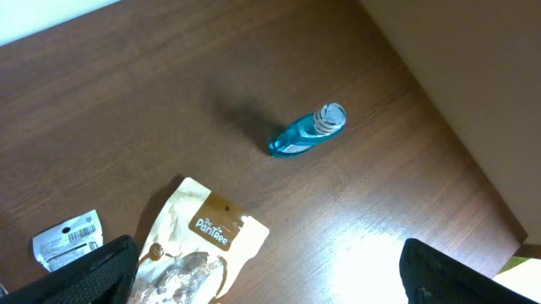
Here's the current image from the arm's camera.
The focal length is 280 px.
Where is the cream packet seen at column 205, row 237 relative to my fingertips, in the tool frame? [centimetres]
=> 9.0 left / 20.1 down / 22.9 forward
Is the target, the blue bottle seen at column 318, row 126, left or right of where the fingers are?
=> right
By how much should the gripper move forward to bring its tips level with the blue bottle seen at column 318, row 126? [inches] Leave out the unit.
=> 9.5
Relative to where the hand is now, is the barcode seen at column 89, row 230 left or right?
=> left
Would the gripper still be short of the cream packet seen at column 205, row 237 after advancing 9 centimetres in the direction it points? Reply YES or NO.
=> YES
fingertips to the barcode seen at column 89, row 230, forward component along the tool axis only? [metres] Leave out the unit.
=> 0.223
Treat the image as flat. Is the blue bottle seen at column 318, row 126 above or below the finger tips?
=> above
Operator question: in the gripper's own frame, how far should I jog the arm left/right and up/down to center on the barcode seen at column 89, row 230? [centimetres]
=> 24.9 left / 18.5 down
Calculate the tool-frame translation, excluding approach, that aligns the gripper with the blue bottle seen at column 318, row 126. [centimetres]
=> 5.8 right / 3.8 down
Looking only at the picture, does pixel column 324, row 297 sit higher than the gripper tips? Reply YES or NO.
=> NO
